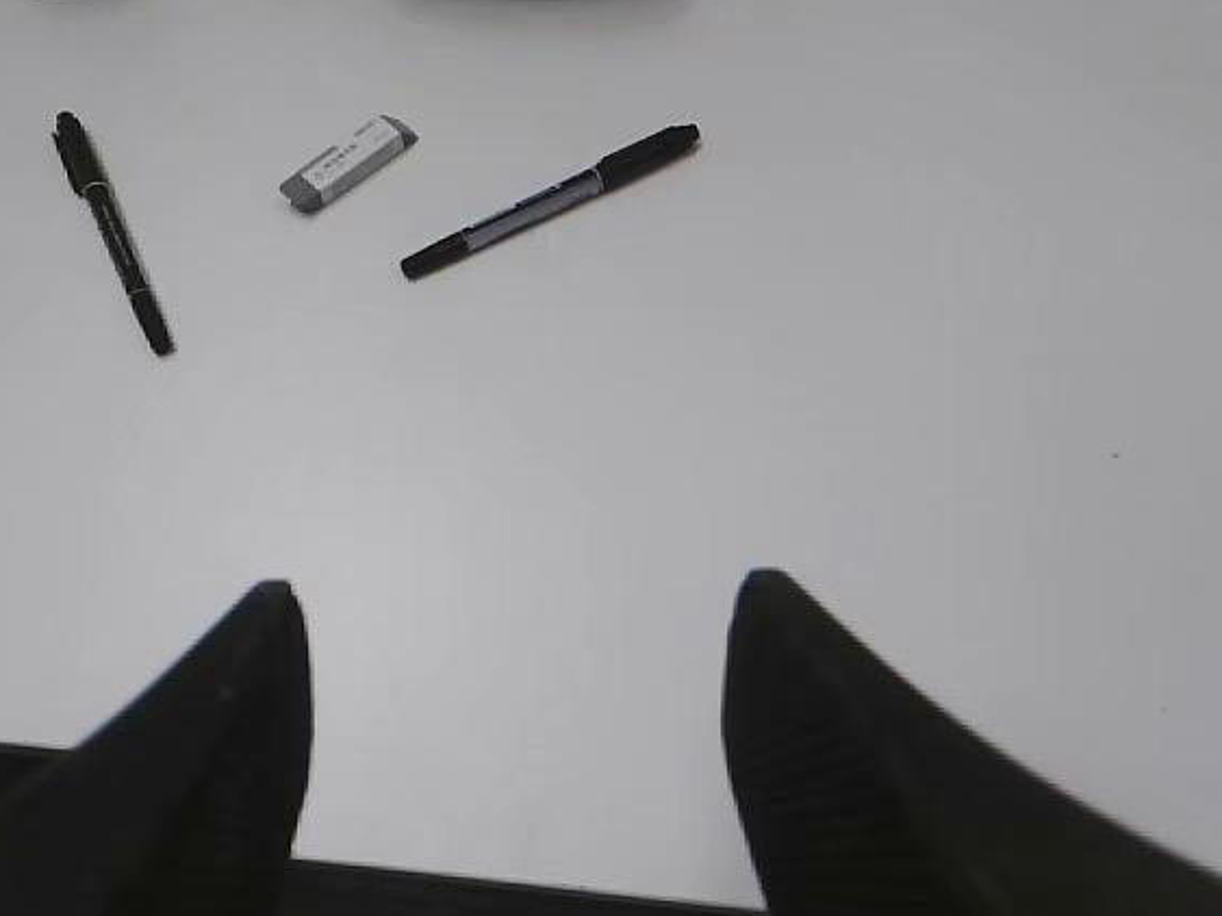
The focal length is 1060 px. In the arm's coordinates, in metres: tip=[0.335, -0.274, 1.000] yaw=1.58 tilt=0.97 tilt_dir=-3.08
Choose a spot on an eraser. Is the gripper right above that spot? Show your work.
Eraser: at (350, 166)
Where the gripper would land: (574, 908)
Error right in the image ≈ -0.081 m
Error up in the image ≈ 0.284 m
Image right, in the arm's axes = (cos(yaw), sin(yaw)) = (cos(1.58), sin(1.58)) = (-0.009, 1.000)
Image up, in the arm's axes = (-sin(yaw), cos(yaw)) = (-1.000, -0.009)
Move = error right × image right + error up × image up = -0.081 × (-0.009, 1.000) + 0.284 × (-1.000, -0.009) = (-0.283, -0.084) m
Target = tip + move = (0.335, -0.274) + (-0.283, -0.084) = (0.052, -0.358) m
Distance to move = √((-0.283)² + (-0.084)²) = 0.295 m
Lined up (within 0.02 m)? 0.295 ≥ 0.02, so no
